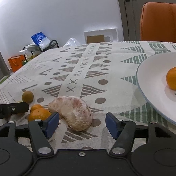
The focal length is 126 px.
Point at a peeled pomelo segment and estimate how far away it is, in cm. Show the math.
Pixel: (71, 113)
Endpoints: (65, 120), (82, 99)
Size in the image = √((82 − 65)² + (120 − 99)²) = 27 px
Actual size ≈ 4.2 cm
Depth = focal length × actual size / size in the image = 126 × 4.2 / 27 = 19.6 cm
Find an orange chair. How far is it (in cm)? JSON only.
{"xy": [174, 24], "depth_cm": 50.0}
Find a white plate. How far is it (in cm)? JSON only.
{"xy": [142, 82], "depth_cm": 17.5}
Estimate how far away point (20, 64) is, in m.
2.24
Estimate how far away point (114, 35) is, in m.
1.52
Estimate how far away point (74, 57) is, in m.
0.40
